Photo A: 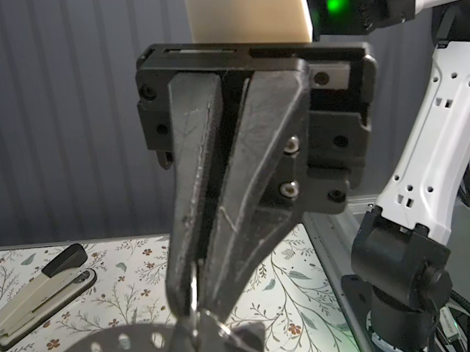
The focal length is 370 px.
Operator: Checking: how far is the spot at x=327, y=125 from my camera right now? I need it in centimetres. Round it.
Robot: about 16 cm
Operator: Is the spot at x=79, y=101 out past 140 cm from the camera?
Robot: no
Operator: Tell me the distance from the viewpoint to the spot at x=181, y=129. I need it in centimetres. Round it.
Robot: about 13 cm
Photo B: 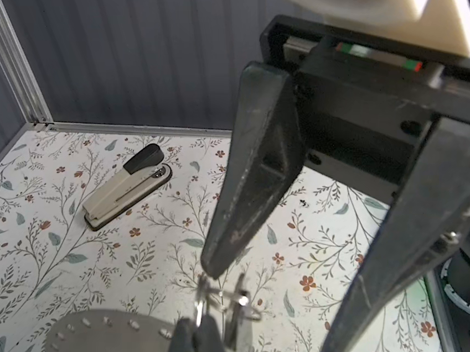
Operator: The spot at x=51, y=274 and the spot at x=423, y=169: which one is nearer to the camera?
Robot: the spot at x=423, y=169
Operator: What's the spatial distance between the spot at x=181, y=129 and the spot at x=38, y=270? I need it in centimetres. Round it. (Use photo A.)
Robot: about 60 cm
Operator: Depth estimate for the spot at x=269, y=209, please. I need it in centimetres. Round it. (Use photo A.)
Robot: about 16 cm
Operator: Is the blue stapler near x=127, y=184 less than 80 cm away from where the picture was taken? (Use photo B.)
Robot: yes
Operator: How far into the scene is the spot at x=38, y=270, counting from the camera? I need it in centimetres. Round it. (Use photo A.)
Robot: about 62 cm
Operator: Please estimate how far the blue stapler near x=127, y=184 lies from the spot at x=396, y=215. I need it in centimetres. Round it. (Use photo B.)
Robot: about 50 cm
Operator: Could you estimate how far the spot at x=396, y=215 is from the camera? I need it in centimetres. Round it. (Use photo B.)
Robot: about 12 cm
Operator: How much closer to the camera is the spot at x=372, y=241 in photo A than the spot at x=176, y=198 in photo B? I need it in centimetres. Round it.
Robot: 18 cm
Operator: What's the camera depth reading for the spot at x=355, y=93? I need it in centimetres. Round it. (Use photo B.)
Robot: about 14 cm
